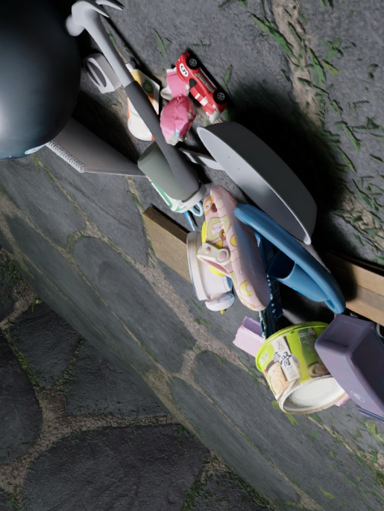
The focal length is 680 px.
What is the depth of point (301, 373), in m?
1.04
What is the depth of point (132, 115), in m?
1.01
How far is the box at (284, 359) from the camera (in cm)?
127.4
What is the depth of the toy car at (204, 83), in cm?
87.7
